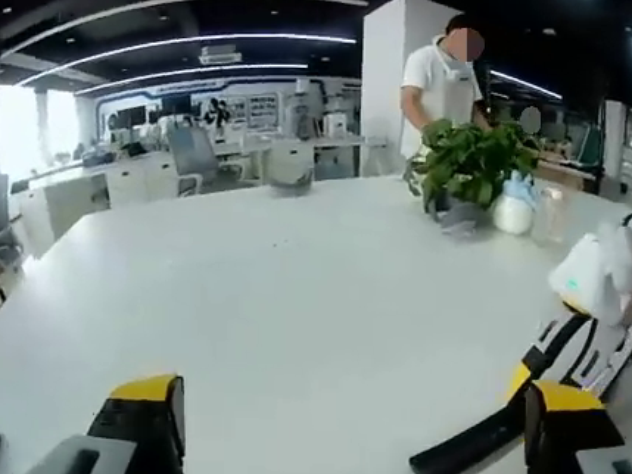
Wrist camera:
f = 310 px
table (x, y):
(x=283, y=292)
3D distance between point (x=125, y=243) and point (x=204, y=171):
64.1 inches
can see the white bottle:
true
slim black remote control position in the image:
not in the image
